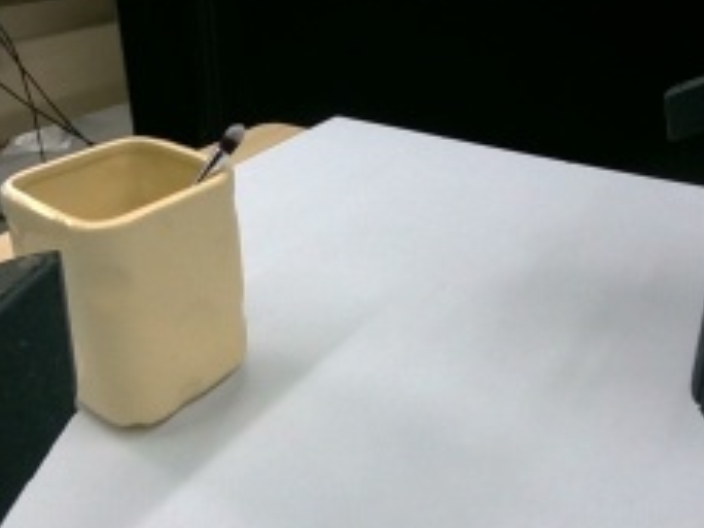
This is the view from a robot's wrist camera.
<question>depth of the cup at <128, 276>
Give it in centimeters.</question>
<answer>about 26.4 cm</answer>
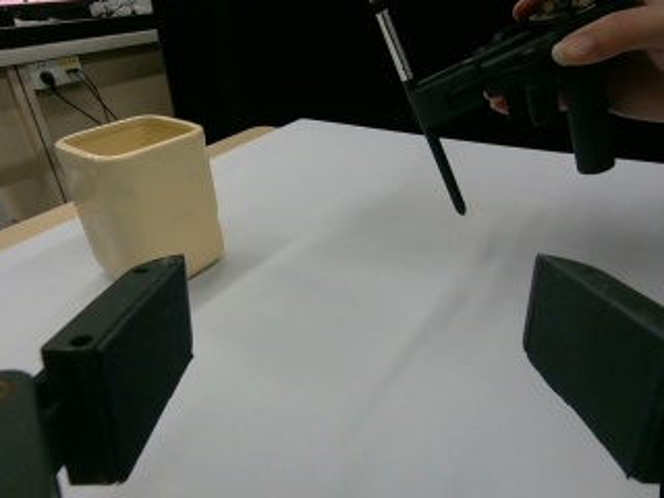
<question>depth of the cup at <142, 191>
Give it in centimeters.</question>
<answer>about 28.8 cm</answer>
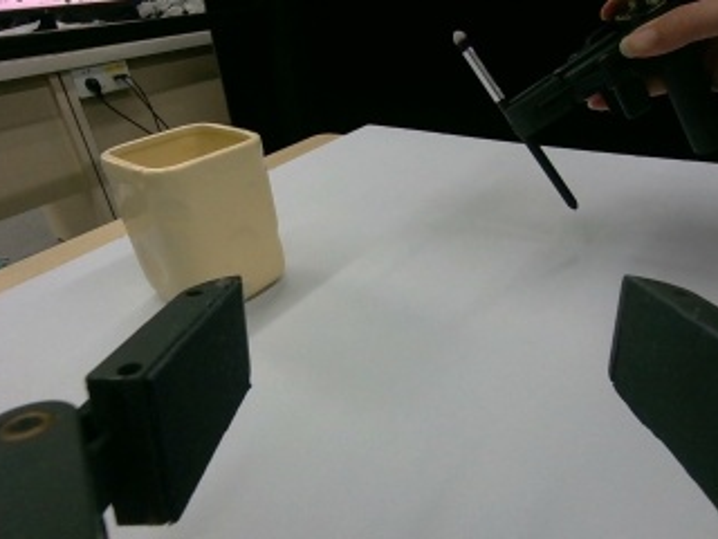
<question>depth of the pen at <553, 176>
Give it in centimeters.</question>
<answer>about 35.2 cm</answer>
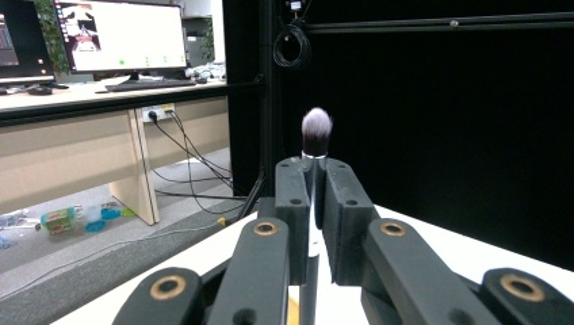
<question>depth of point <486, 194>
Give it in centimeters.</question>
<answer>about 100.4 cm</answer>
